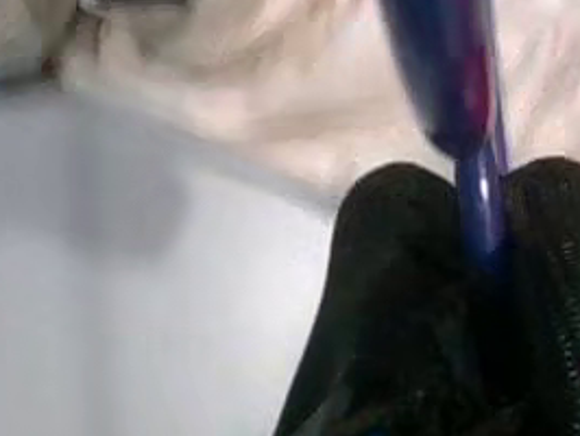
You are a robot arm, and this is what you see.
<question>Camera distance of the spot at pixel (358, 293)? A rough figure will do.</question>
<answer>7 centimeters</answer>
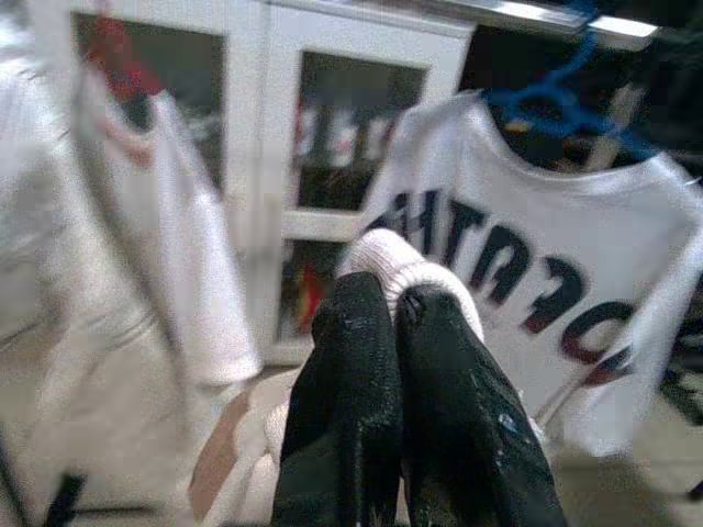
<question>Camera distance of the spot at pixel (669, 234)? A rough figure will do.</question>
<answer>39 centimeters</answer>
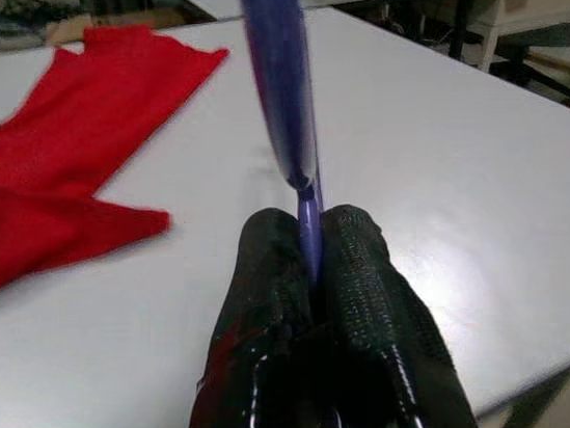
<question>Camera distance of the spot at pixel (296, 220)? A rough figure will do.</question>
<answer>9 centimeters</answer>
